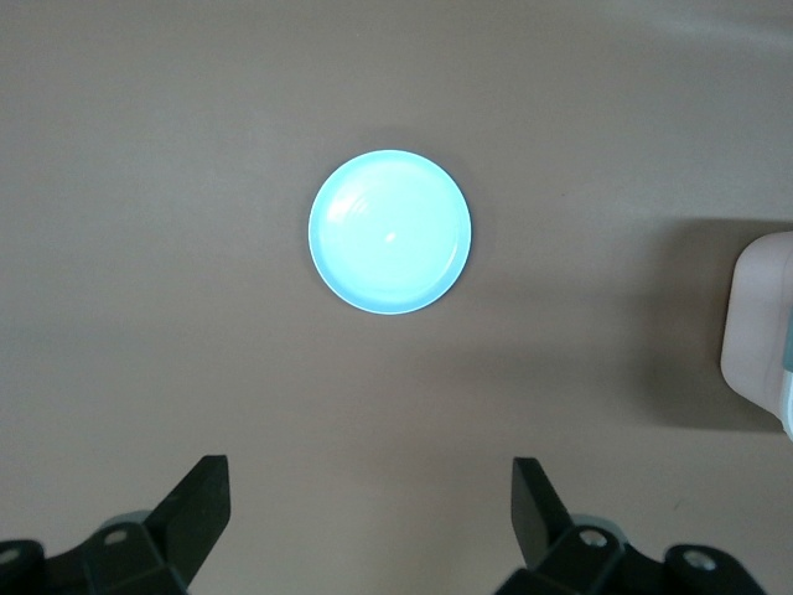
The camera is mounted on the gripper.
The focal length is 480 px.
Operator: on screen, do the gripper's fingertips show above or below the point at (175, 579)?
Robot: above
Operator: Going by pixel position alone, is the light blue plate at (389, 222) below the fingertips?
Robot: no
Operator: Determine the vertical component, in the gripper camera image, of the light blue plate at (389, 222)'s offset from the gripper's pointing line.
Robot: up 12.0 cm
